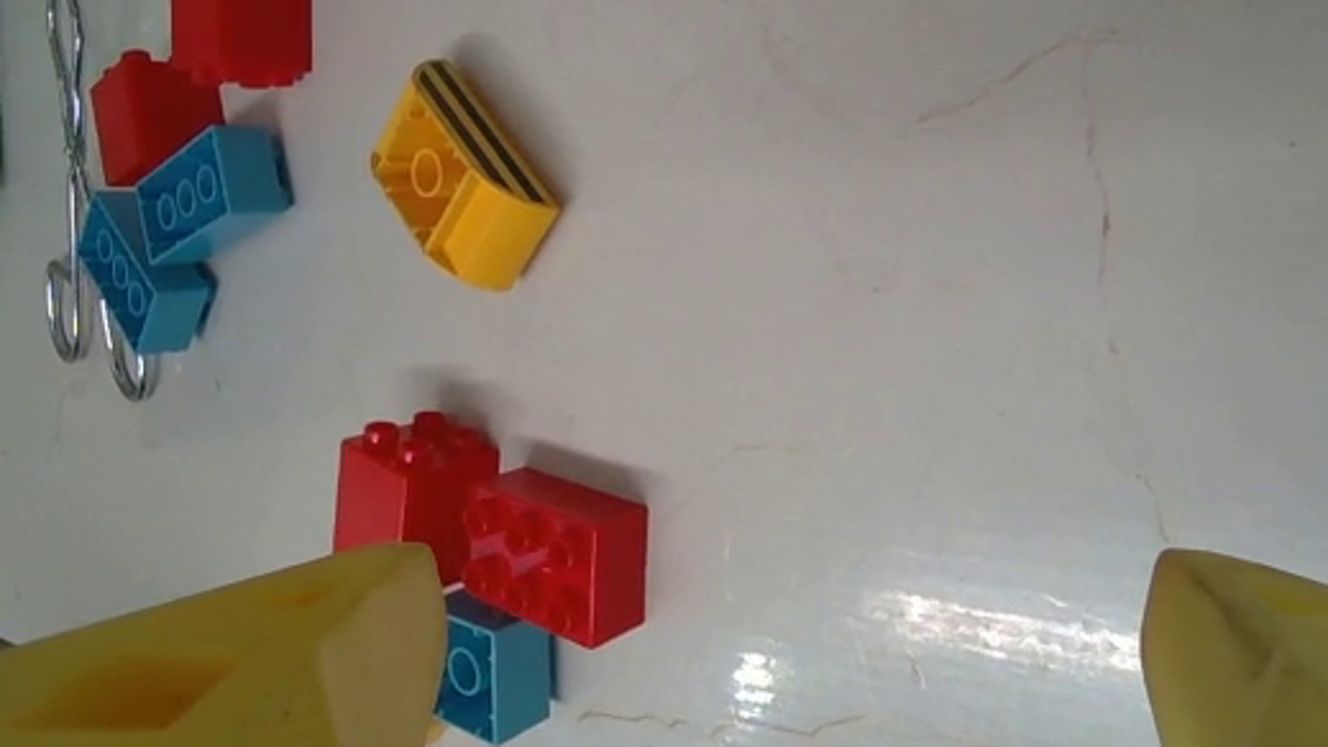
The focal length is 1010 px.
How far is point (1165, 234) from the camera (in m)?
0.181
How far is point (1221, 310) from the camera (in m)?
0.176
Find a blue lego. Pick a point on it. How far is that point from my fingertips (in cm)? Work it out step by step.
Where the fingertips would meet: at (795, 597), depth: about 9.4 cm
Blue lego: at (492, 674), depth: about 26.3 cm
Ahead = object depth - fingertip depth = 26.3 - 9.4 = 16.9 cm
Right of the fingertips: about -7.7 cm
Down from the fingertips: about 8.1 cm
Total distance = sqrt(ahead^2 + right^2 + down^2) = sqrt(16.9^2 + (-7.7)^2 + 8.1^2) = 20.3 cm
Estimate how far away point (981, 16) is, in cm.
20.0
